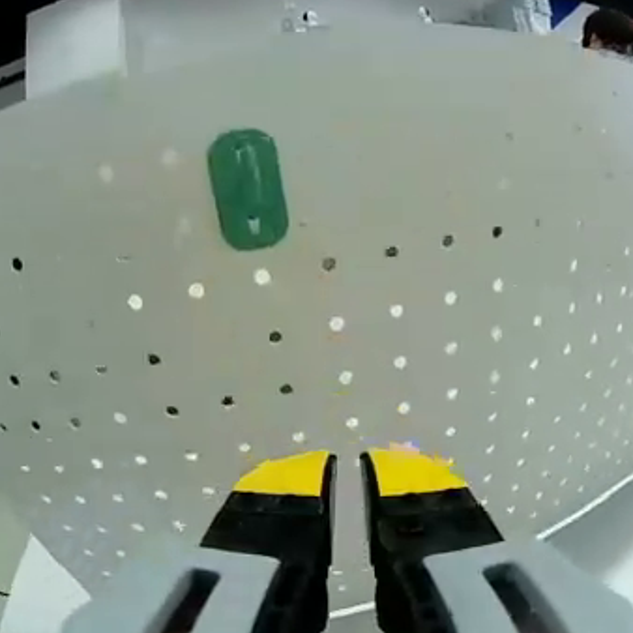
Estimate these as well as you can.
Out of the white perforated mounting plate and the green hook, closest to the camera is the green hook.
The longest side of the green hook is approximately 45 millimetres.
A grasp on the green hook requires a jaw opening of about 27 millimetres.
